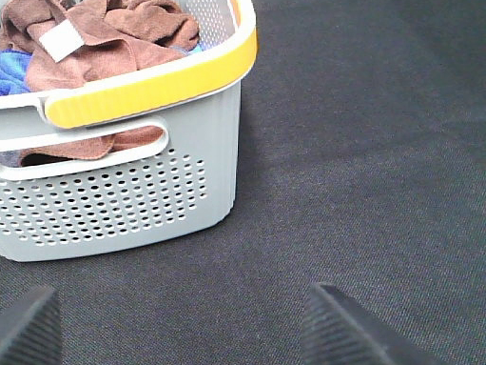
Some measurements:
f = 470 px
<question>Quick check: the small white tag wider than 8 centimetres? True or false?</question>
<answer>False.</answer>
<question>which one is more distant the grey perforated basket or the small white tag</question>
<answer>The small white tag.</answer>
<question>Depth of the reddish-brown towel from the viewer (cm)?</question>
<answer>Approximately 45.1 centimetres.</answer>
